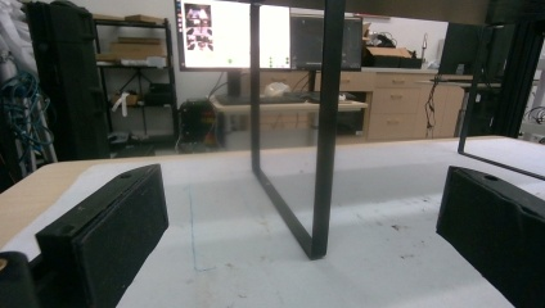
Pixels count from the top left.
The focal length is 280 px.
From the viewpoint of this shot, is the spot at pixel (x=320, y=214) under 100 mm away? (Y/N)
N
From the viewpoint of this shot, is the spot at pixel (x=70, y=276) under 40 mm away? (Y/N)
N
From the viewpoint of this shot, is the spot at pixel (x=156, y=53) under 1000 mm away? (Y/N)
N
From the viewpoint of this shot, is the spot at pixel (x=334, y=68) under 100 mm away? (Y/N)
N
